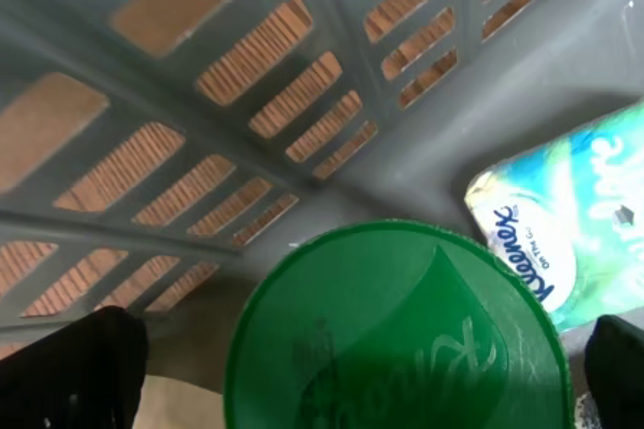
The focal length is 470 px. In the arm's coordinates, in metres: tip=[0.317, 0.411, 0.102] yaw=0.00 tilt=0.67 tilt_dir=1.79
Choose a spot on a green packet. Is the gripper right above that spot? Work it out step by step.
Green packet: at (641, 212)
Where the gripper would land: (355, 337)
Error right in the image ≈ 0.070 m
Error up in the image ≈ 0.028 m
Image right, in the arm's axes = (cos(yaw), sin(yaw)) = (cos(0.00), sin(0.00)) = (1.000, 0.000)
Image up, in the arm's axes = (-sin(yaw), cos(yaw)) = (0.000, 1.000)
Move = error right × image right + error up × image up = 0.070 × (1.000, 0.000) + 0.028 × (0.000, 1.000) = (0.070, 0.028) m
Goal = tip + move = (0.317, 0.411) + (0.070, 0.028) = (0.387, 0.439) m
Distance to move = √(0.070² + 0.028²) = 0.075 m
Lined up (within 0.02 m)? 0.075 ≥ 0.02, so no
